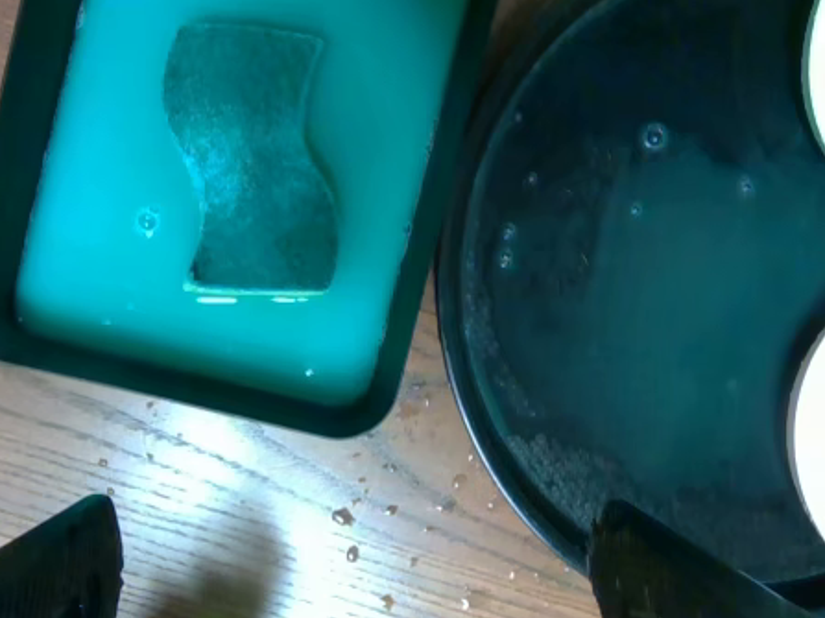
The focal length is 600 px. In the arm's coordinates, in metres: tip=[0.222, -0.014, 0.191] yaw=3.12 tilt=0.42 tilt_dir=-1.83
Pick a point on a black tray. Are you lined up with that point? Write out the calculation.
Black tray: pixel (667, 242)
Spot straight below the gripper: (312, 369)
Offset right in the picture ≈ 0.180 m
Offset up in the picture ≈ 0.065 m
Picture right, in the arm's axes = (cos(yaw), sin(yaw)) = (cos(3.12), sin(3.12)) = (-1.000, 0.022)
Picture up, in the arm's axes = (-sin(yaw), cos(yaw)) = (-0.022, -1.000)
Move = offset right * picture right + offset up * picture up = 0.180 * (-1.000, 0.022) + 0.065 * (-0.022, -1.000) = (-0.181, -0.061) m
Target = tip + move = (0.222, -0.014) + (-0.181, -0.061) = (0.041, -0.075) m
Distance to move = sqrt((-0.181)^2 + (-0.061)^2) = 0.191 m
Lined up (within 0.02 m)? 0.191 >= 0.02, so no
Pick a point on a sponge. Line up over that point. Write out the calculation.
Sponge: pixel (239, 69)
Spot straight below the gripper: (312, 369)
Offset right in the picture ≈ -0.034 m
Offset up in the picture ≈ 0.133 m
Picture right, in the arm's axes = (cos(yaw), sin(yaw)) = (cos(3.12), sin(3.12)) = (-1.000, 0.022)
Picture up, in the arm's axes = (-sin(yaw), cos(yaw)) = (-0.022, -1.000)
Move = offset right * picture right + offset up * picture up = -0.034 * (-1.000, 0.022) + 0.133 * (-0.022, -1.000) = (0.031, -0.134) m
Target = tip + move = (0.222, -0.014) + (0.031, -0.134) = (0.253, -0.148) m
Distance to move = sqrt(0.031^2 + (-0.134)^2) = 0.138 m
Already lined up (within 0.02 m)? 0.138 >= 0.02, so no
